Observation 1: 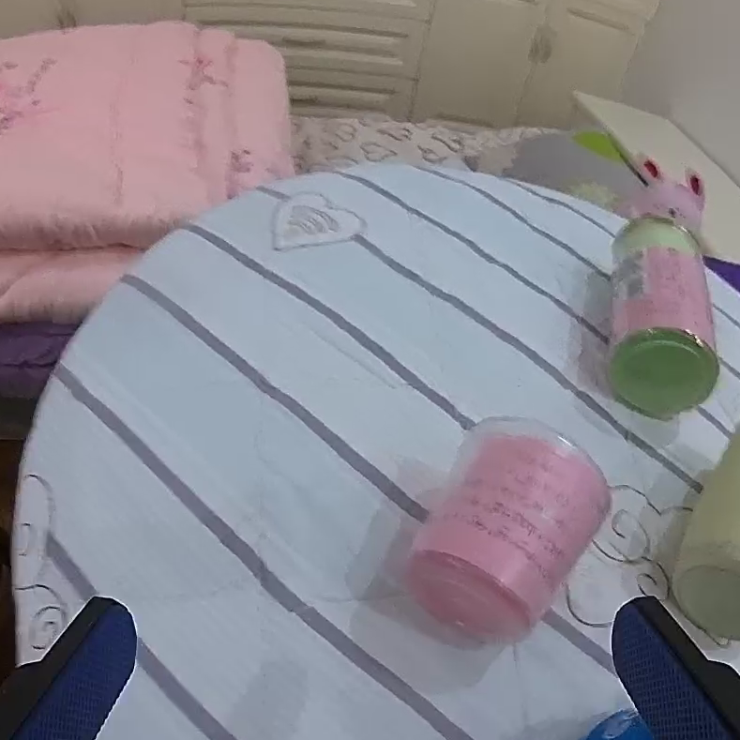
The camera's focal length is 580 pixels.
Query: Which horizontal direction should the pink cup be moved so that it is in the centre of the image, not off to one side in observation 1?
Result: left
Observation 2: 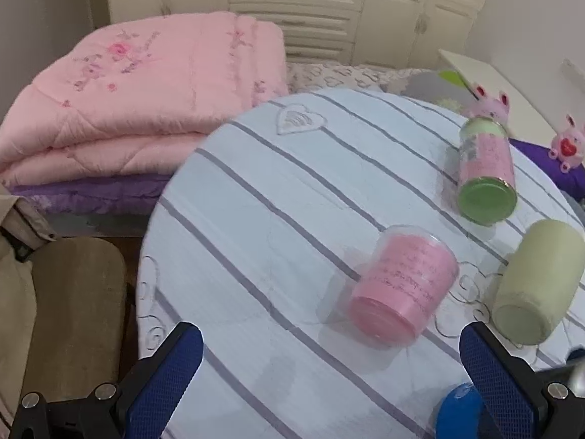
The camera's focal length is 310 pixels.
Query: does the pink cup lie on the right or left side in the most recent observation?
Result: right
